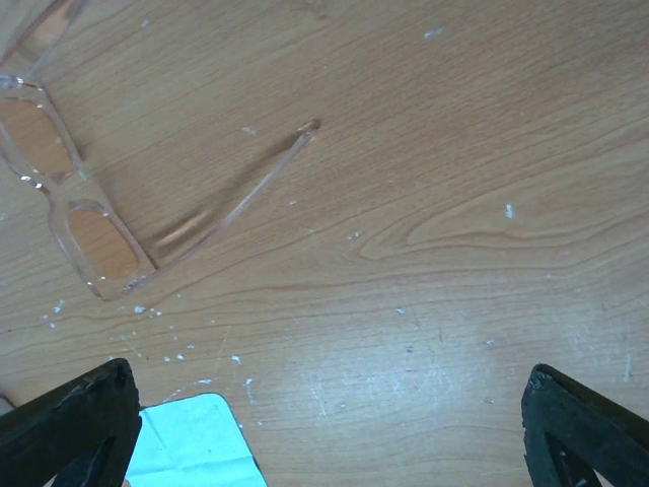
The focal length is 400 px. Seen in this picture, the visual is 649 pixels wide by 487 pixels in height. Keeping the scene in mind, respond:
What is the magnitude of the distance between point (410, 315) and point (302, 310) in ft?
0.206

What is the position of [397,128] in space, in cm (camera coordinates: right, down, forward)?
(3.5, -5.5, 19.2)

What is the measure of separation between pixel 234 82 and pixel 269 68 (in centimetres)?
2.1

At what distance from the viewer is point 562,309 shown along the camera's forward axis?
7.42 inches

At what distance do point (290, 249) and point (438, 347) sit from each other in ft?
0.320

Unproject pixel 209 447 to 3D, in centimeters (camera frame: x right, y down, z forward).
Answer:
(-8.4, 15.2, 28.9)

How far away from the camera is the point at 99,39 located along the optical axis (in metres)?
0.231

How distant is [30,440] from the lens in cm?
6.2

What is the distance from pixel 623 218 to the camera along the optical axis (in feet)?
0.561

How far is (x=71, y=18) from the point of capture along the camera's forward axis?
0.234 m

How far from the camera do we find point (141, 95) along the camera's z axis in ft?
0.762

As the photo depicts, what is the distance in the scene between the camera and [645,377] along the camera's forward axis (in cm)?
18.4

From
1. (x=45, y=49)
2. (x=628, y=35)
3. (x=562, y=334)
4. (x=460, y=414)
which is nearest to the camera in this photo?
(x=628, y=35)

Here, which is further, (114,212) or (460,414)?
(114,212)

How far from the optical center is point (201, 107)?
22.2cm

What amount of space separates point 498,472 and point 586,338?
0.307 ft

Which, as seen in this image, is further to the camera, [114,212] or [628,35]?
[114,212]
